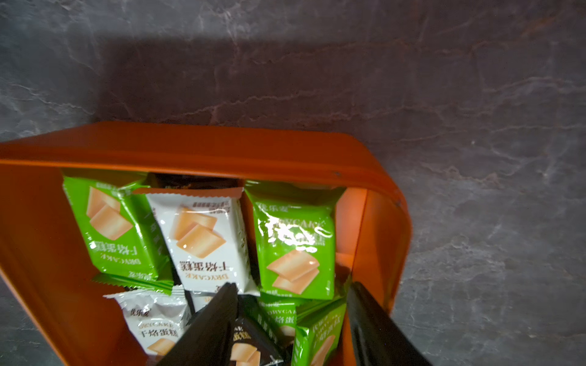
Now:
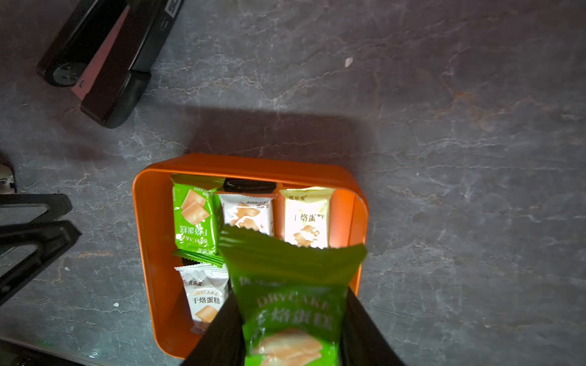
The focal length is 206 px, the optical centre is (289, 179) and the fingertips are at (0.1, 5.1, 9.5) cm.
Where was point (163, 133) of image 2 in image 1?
[45, 89]
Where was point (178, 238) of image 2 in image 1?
[95, 257]
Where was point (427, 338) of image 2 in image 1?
[451, 350]
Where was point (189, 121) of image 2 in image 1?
[83, 65]
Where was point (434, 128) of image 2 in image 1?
[517, 59]
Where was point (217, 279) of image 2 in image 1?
[170, 306]
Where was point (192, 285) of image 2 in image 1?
[135, 316]
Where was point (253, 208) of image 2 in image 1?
[204, 214]
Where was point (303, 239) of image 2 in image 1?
[295, 263]
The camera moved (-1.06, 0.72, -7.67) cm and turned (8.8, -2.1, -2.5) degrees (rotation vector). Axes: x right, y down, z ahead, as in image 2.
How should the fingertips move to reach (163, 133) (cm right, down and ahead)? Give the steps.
Match in image 1: (45, 89)
Lens distortion: small
Without the rotation = (45, 89) rotated by (-8.8, 2.1, 2.5) degrees = (78, 118)
Parallax in x = 78 − 163 = -85 px
Pixels from centre = 78 − 289 = -211 px
Depth = (focal length × move right − pixels from centre × move ahead) / parallax = (206 × (-1.06) − (-211) × (-7.67)) / (-85) = (-218.36 − 1618.37) / (-85) = -1836.73 / (-85) = 21.6 cm
Right of the camera ≈ -13.2 cm
Down from the camera ≈ -4.5 cm
From the fingertips = (right, down, depth) − fingertips = (-13.2, -4.5, 21.6) − (0.1, 5.1, 9.5) = (-13.3, -9.6, 12.1) cm
Between the fingers? no
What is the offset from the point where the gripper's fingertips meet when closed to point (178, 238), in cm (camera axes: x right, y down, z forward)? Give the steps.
Match in image 1: (95, 257)
Lens distortion: small
Without the rotation = (95, 257) rotated by (-8.8, 2.1, 2.5) degrees = (92, 283)
Parallax in x = 92 − 178 = -86 px
Pixels from centre = 92 − 289 = -197 px
Depth = (focal length × move right − pixels from centre × move ahead) / parallax = (206 × (-1.06) − (-197) × (-7.67)) / (-86) = (-218.36 − 1510.99) / (-86) = -1729.35 / (-86) = 20.1 cm
Right of the camera ≈ -10.9 cm
Down from the camera ≈ 5.4 cm
From the fingertips = (right, down, depth) − fingertips = (-10.9, 5.4, 20.1) − (0.1, 5.1, 9.5) = (-11.0, 0.3, 10.6) cm
Between the fingers? no
